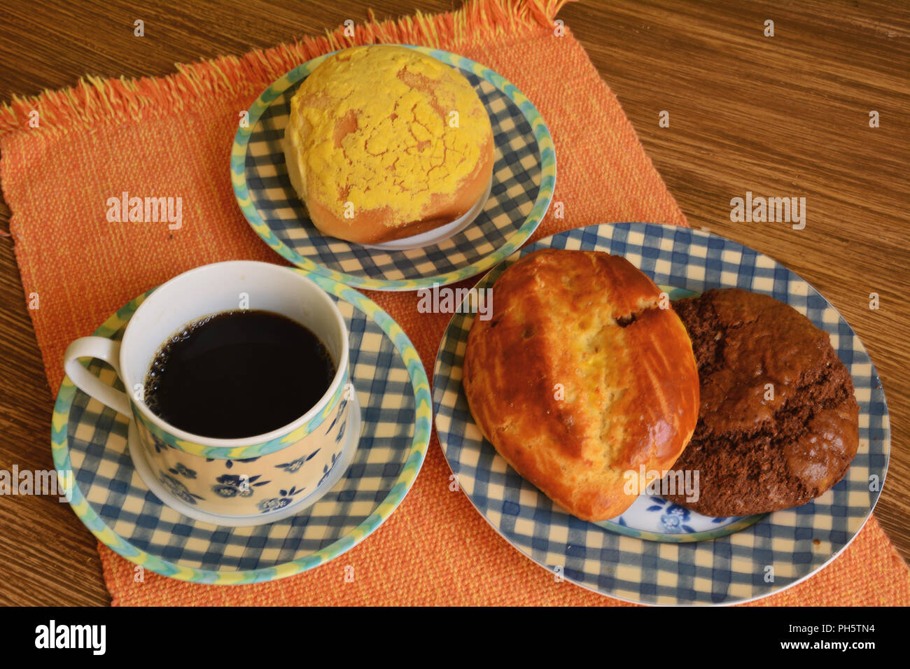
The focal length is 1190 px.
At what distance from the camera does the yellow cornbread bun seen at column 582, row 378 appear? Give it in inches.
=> about 20.1 inches
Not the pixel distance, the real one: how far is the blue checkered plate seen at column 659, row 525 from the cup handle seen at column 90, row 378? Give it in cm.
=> about 24.9 centimetres
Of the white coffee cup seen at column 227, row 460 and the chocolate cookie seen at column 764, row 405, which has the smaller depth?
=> the white coffee cup
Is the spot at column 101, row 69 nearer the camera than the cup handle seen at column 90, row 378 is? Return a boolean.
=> false
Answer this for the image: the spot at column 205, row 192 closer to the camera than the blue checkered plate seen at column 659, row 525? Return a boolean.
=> false
